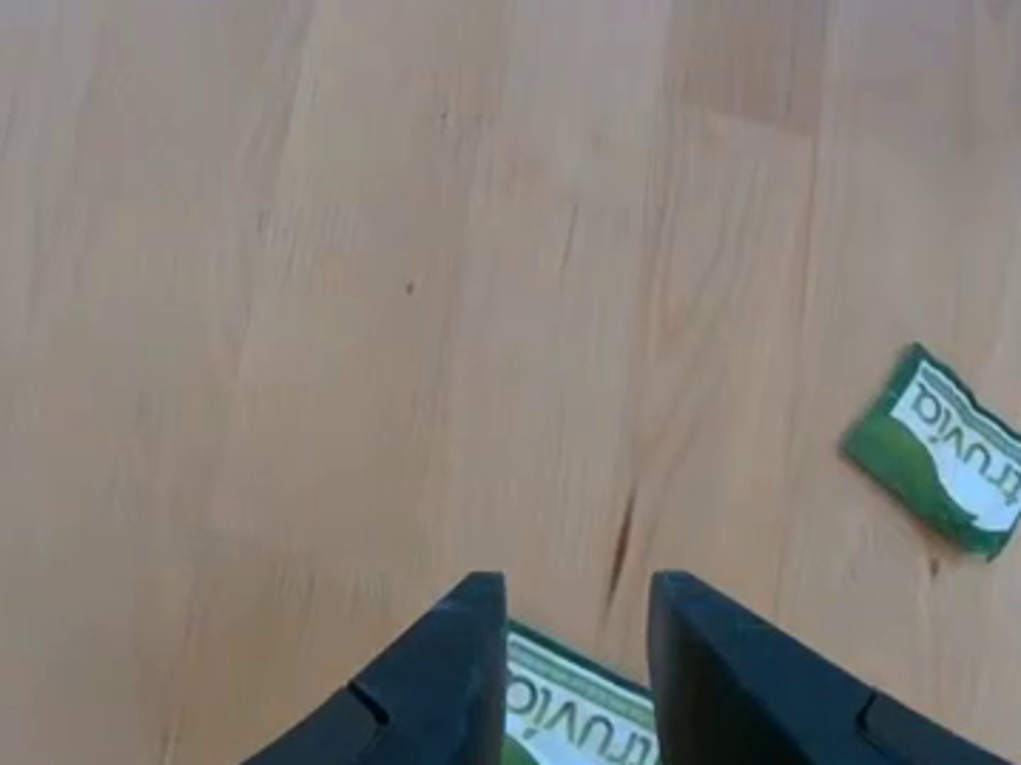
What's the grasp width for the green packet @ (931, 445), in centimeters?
5.2 centimeters.

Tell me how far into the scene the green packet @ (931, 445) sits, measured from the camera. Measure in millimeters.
249 millimeters.

